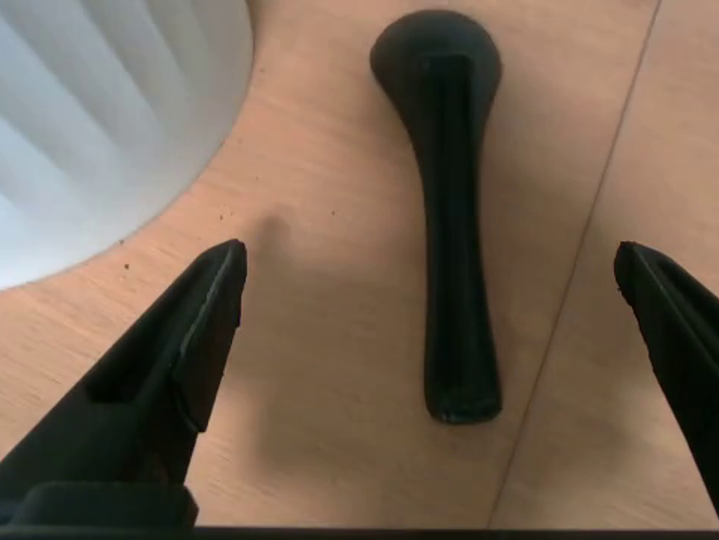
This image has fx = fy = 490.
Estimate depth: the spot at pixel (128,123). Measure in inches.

5.5 inches

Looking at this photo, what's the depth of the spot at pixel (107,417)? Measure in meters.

0.074 meters

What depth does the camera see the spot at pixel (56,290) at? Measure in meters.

0.183 meters

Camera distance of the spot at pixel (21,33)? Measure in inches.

4.2 inches

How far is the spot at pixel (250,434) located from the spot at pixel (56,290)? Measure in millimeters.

88 millimeters

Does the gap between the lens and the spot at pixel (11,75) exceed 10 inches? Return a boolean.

false

